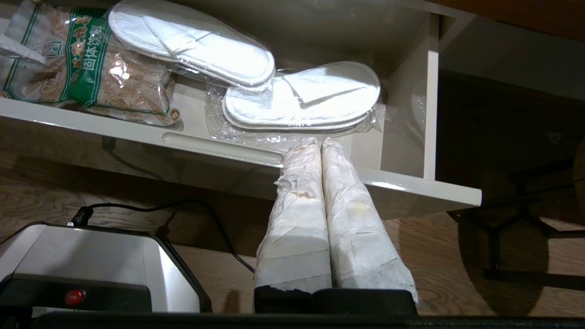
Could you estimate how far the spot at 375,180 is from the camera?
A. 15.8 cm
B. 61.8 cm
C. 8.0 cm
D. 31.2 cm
D. 31.2 cm

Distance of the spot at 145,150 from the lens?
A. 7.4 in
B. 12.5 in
B. 12.5 in

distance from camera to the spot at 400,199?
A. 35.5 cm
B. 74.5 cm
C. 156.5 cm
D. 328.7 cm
A. 35.5 cm

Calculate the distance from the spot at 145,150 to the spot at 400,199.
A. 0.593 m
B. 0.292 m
B. 0.292 m

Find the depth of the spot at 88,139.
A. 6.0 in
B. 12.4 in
B. 12.4 in

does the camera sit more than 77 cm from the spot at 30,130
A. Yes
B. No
B. No

